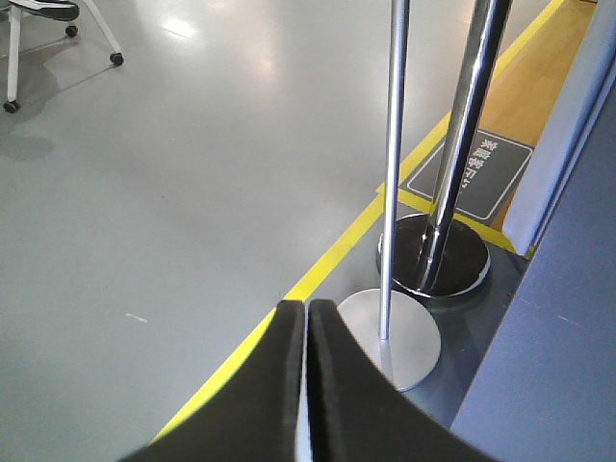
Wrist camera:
Depth to the spot at pixel (144,50), please. Tell me briefly. Maybe 232.6 cm.
Depth estimate for the spot at pixel (51,257), please. Tell me briefly. 139.6 cm or so.
The spot at pixel (118,440) is how far from the camera? Tell me briefly. About 101.0 cm.
what is distance between the spot at pixel (328,316) and the spot at pixel (470,55)
Tell me briefly. I'd say 82.5 cm.
Depth check: is the spot at pixel (295,403) in front of the spot at pixel (328,316) from the camera's point of view? (Y/N) Y.
Estimate the camera's range to the spot at pixel (336,19). Tell me briefly. Around 235.7 cm.
